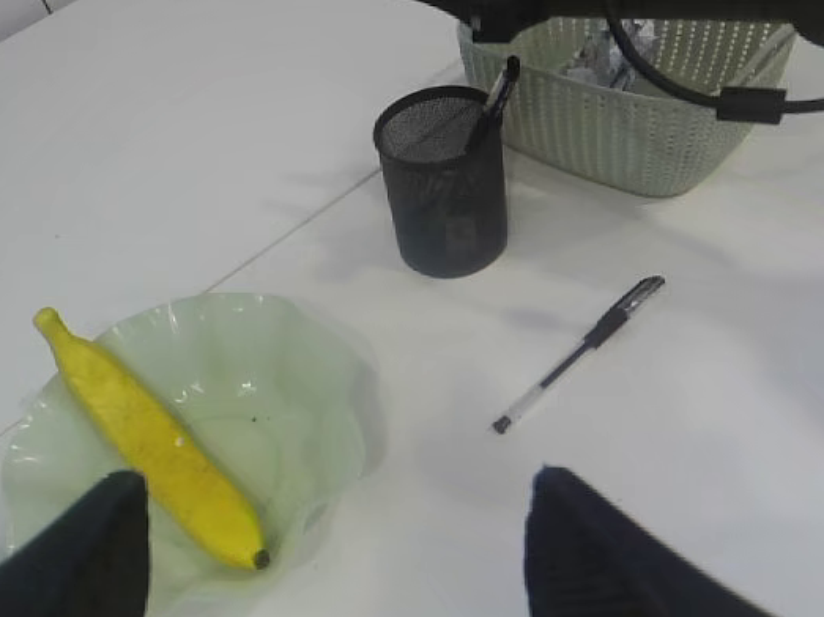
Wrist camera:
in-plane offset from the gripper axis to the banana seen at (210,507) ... Left by 6.6 centimeters, down by 17.9 centimeters.
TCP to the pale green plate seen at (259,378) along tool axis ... 36.6 centimeters.
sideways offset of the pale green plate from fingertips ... Left by 4.6 centimeters.
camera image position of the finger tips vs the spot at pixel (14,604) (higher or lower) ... Higher.
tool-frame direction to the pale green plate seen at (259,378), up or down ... Down.
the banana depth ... 43.2 centimeters.
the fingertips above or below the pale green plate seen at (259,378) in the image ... Below.
